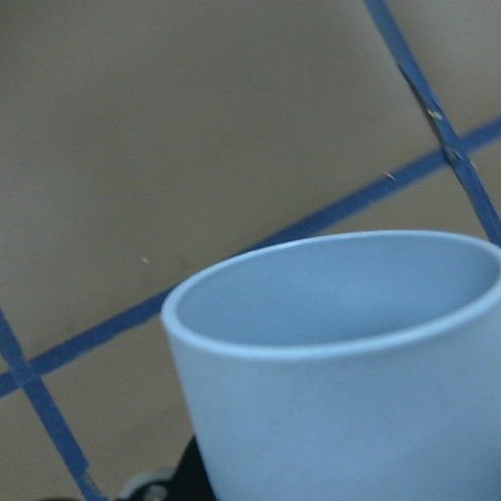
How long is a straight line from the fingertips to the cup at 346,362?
Around 4.8 cm.
